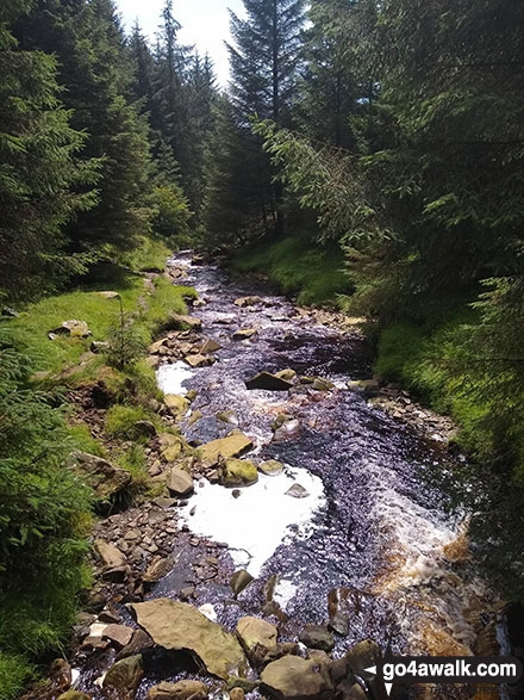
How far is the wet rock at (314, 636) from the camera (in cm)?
433.2
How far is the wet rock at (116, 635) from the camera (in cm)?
425.4
